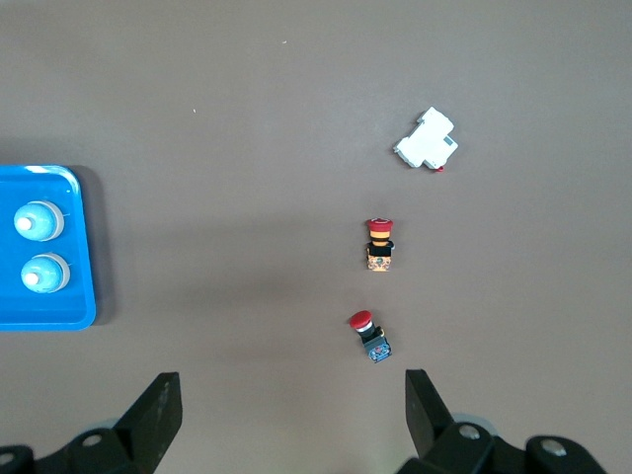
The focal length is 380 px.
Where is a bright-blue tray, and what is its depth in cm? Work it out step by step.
Location: (69, 308)
Endpoints: (47, 165), (47, 330)
Span in pixels = 330 - 165 = 165 px
Physical span ≈ 26.7 cm
Distance = focal length · physical span / span in pixels = 380 · 26.7 / 165 = 61.5 cm
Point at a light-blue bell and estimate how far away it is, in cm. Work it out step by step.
Location: (38, 221)
Endpoints: (39, 201), (39, 240)
Span in pixels = 240 - 201 = 39 px
Physical span ≈ 5.9 cm
Distance = focal length · physical span / span in pixels = 380 · 5.9 / 39 = 57.5 cm
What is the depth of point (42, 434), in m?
0.686
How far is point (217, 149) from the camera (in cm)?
58.4
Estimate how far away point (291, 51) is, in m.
0.555
